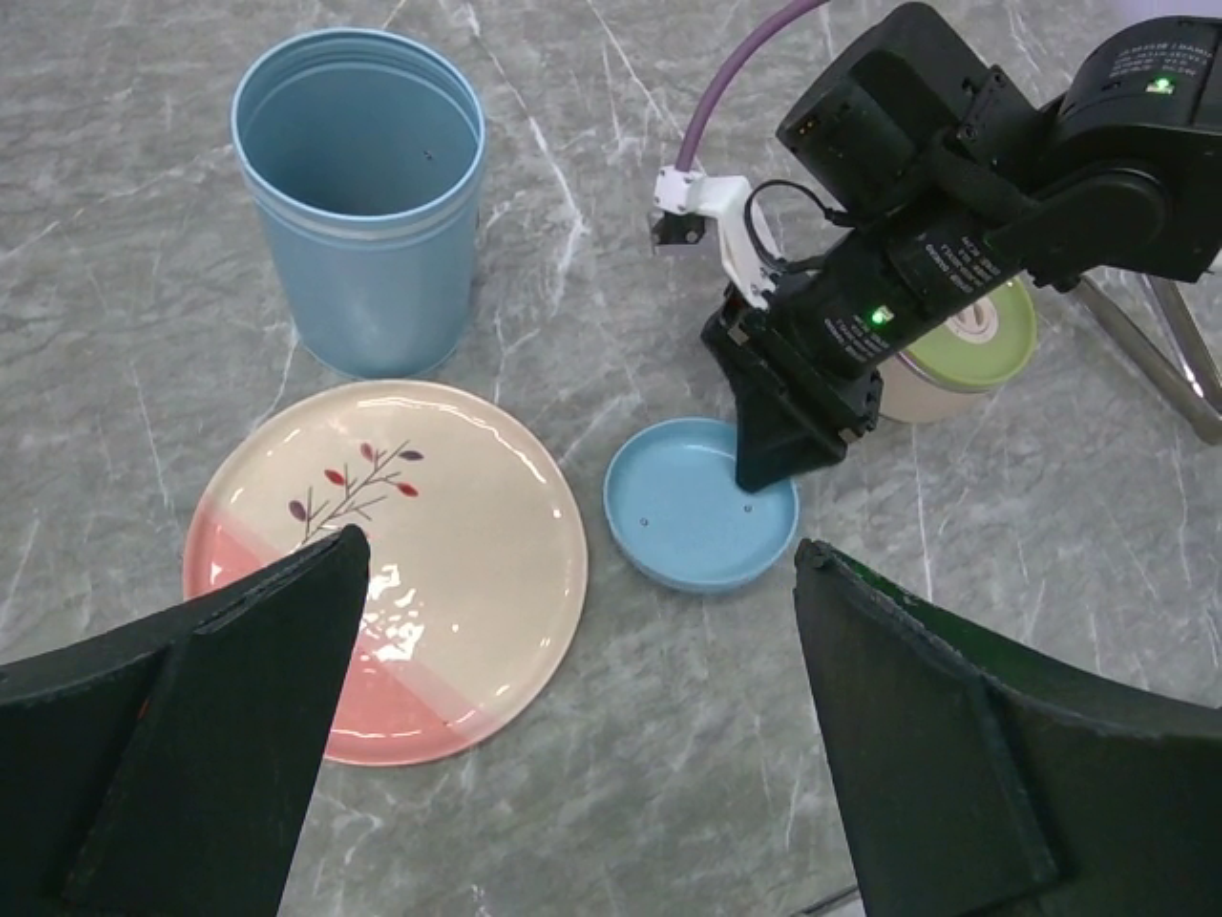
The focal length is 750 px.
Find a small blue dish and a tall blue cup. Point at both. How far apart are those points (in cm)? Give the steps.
Small blue dish: at (694, 533), depth ~ 44.7 cm
Tall blue cup: at (354, 123), depth ~ 38.2 cm
Gap across the image ~ 28.3 cm
Depth gap = 44.7 - 38.2 = 6.5 cm
Straight-line distance = sqrt(gap across the image**2 + depth gap**2) = sqrt(28.3**2 + 6.5**2) = 29.0 cm
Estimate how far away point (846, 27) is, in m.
0.648
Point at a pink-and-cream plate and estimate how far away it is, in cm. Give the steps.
Pixel: (464, 507)
Opposite edges: (274, 417), (525, 705)
Span in the image = sqrt((525 - 274)**2 + (705 - 417)**2) = 382 px
Physical span ~ 20.9 cm
Distance from the camera = focal length * physical span / span in the image = 750 * 20.9 / 382 = 41.0 cm
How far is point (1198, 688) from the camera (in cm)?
50.8
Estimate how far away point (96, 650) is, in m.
0.086
